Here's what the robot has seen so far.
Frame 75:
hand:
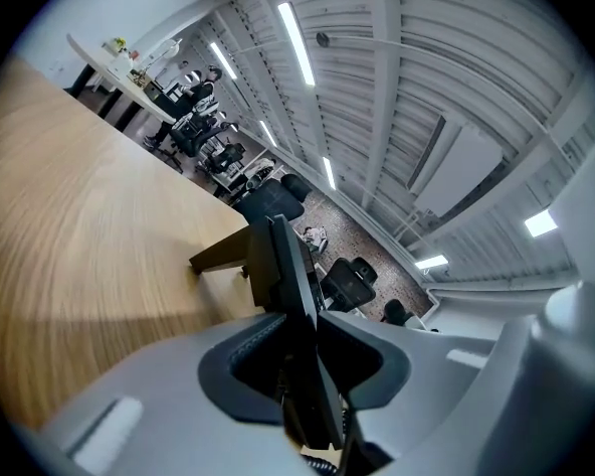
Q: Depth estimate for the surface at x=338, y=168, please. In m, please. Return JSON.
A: {"answer_m": 4.1}
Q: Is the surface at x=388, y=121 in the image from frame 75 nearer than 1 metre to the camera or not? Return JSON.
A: {"answer": false}
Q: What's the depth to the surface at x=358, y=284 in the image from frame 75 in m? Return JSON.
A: {"answer_m": 1.3}
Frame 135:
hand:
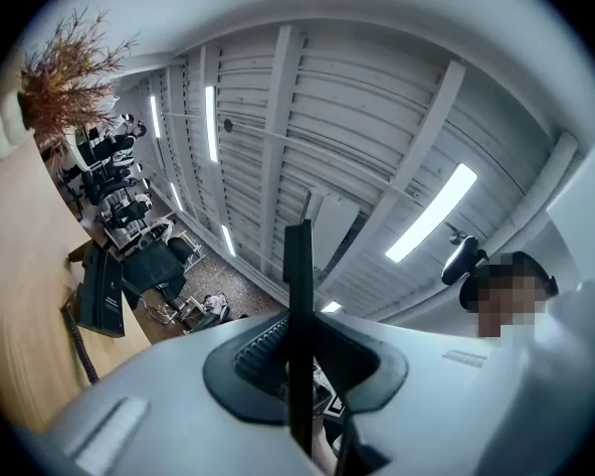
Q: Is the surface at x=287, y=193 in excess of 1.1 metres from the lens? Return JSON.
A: {"answer": true}
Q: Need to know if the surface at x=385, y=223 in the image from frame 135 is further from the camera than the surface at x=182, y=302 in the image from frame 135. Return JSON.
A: {"answer": false}
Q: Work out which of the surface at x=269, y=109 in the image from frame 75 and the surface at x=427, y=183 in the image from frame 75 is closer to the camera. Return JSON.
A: {"answer": "surface at x=427, y=183 in the image from frame 75"}
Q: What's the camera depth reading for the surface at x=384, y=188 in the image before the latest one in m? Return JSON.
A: {"answer_m": 3.1}
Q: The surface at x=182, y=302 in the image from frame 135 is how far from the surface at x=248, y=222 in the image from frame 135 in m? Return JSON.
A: {"answer_m": 2.9}
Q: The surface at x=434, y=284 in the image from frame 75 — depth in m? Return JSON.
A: {"answer_m": 2.9}
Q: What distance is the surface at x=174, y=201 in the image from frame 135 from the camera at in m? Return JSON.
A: {"answer_m": 5.0}
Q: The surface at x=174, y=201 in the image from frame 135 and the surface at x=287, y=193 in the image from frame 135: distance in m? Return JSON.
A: {"answer_m": 5.4}
